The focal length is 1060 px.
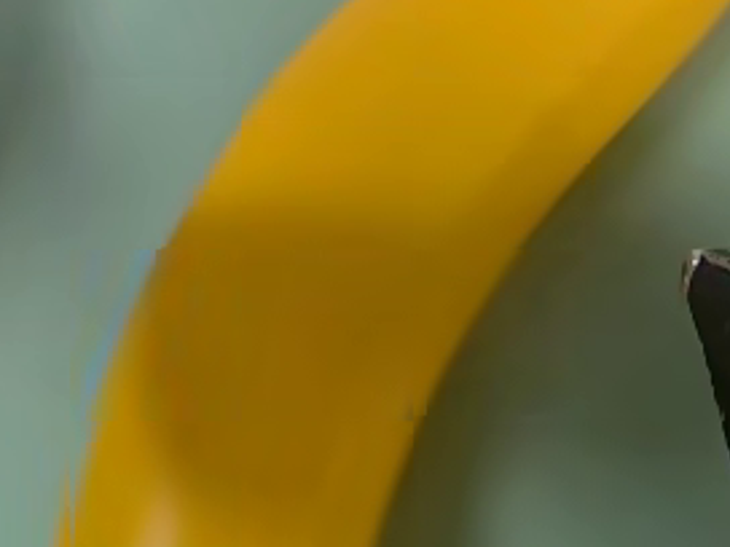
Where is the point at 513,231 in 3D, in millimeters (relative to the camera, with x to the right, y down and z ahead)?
(16, -5, 122)

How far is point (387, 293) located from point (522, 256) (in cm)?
2.4

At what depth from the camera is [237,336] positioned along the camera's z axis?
116mm

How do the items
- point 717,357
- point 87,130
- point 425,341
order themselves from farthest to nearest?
point 87,130 → point 425,341 → point 717,357

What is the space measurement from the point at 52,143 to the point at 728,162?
101mm

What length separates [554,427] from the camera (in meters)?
0.13

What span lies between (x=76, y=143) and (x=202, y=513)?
0.08 m

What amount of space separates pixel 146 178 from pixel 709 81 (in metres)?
0.08

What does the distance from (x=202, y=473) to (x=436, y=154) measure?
0.141ft

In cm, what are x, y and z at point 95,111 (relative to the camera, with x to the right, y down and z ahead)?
(-4.4, -2.6, 16.6)

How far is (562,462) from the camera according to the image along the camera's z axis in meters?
0.13

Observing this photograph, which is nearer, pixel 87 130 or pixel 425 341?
pixel 425 341

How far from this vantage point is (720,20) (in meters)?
0.13

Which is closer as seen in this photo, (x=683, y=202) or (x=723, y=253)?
(x=723, y=253)

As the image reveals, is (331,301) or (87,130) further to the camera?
(87,130)

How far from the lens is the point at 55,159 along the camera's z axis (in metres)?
0.17

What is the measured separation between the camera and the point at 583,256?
0.433ft

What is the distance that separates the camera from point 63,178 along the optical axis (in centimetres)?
16.6

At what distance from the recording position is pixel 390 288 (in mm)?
118

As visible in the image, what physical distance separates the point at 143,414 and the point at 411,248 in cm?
3.5

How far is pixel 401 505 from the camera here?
0.13m

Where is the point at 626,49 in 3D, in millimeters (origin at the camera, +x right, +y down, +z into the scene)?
(29, -25, 120)

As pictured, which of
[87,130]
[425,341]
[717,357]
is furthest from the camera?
[87,130]
